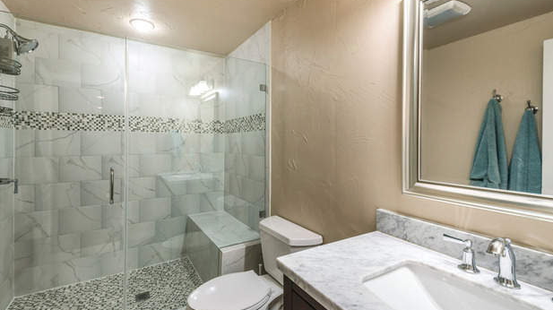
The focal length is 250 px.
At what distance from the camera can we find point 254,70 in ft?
6.90

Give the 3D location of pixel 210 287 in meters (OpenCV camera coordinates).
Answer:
(-0.39, 0.77, 1.37)

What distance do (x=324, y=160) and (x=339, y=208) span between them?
0.92 feet

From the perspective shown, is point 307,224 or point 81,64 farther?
point 81,64

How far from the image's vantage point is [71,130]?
1941 millimetres

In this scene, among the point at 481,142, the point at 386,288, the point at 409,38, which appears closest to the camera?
the point at 386,288

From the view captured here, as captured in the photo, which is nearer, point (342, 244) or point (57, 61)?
point (342, 244)

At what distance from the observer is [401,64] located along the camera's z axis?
108 centimetres

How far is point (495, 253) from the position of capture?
0.66 meters

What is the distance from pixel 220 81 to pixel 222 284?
5.53 ft

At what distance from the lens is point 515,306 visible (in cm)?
63

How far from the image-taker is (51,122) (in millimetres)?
1873

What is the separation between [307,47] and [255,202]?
1.24 metres

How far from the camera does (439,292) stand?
0.76 meters

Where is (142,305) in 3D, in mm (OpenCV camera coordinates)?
(-963, 1081, 1671)

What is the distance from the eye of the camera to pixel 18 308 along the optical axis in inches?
64.6

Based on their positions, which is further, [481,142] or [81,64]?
[81,64]

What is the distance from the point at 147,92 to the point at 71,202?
1109 millimetres

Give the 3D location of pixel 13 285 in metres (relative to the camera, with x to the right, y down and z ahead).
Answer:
(-2.00, 0.99, 1.72)

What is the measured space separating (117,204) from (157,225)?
0.37m

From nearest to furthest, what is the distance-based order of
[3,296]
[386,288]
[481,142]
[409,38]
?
1. [386,288]
2. [481,142]
3. [409,38]
4. [3,296]

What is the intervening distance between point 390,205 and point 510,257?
0.45m

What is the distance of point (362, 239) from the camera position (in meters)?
1.00
